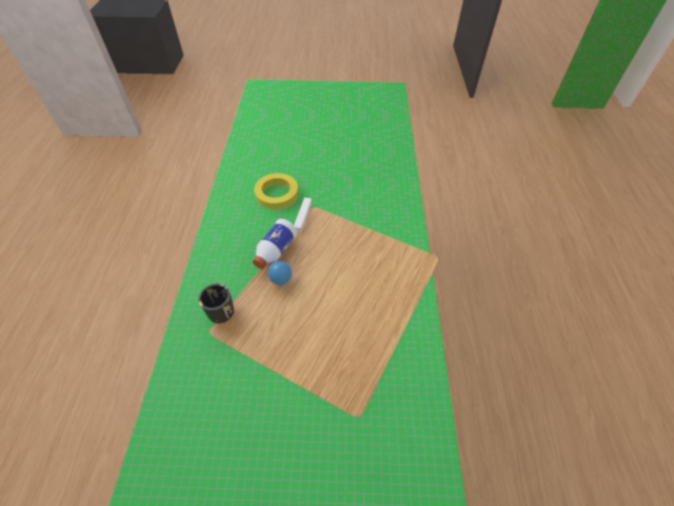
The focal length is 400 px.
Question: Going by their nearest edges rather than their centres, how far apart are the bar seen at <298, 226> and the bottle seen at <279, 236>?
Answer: About 17 mm

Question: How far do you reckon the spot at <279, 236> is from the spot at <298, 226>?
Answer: About 79 mm

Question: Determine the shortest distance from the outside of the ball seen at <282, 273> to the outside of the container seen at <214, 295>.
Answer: About 87 mm

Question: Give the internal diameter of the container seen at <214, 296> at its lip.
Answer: About 54 mm

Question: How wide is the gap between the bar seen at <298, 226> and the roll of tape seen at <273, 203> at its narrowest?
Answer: About 28 mm

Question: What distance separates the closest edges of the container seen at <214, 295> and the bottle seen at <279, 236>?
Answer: About 92 mm

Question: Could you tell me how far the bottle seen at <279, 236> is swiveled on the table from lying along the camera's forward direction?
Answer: About 26 degrees

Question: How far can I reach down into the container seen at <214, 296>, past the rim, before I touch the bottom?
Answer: About 59 mm

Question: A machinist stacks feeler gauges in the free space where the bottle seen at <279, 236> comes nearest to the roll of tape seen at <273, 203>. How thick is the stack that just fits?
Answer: About 77 mm

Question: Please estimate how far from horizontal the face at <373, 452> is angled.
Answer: About 0 degrees

